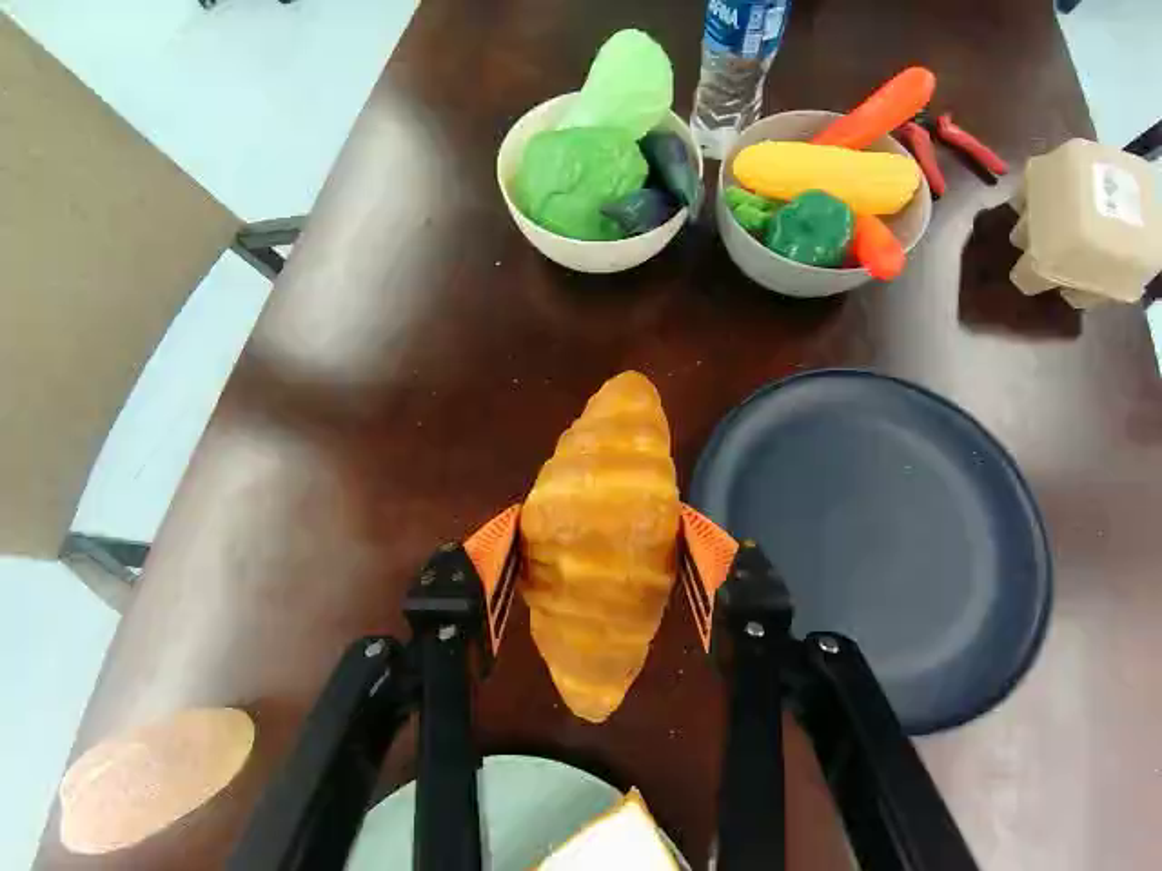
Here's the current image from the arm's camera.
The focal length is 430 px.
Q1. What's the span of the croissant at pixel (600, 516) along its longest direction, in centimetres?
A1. About 13.4 centimetres.

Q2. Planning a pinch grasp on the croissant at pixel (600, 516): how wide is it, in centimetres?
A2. Roughly 6.0 centimetres.

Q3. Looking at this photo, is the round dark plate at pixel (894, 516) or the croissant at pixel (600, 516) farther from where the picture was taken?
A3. It would be the round dark plate.

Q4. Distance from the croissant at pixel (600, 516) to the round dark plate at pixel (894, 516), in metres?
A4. About 0.269 metres.

